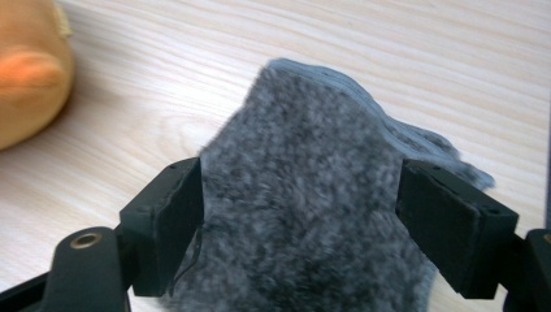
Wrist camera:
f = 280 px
From the viewpoint of this photo, the spot at (27, 47) is 5.3 inches away.
The spot at (74, 35) is at a depth of 8.4 inches.
The straight-line distance between the spot at (74, 35) and the spot at (159, 287) is 9.0 inches.
In this photo, of the spot at (159, 287) and the spot at (63, 235), the more distant one is the spot at (63, 235).
The camera sees the spot at (182, 74) at a depth of 7.7 inches.
Looking through the camera, the spot at (389, 95) is about 7.4 inches away.
The estimated depth of the spot at (380, 63) from the camera is 7.8 inches.
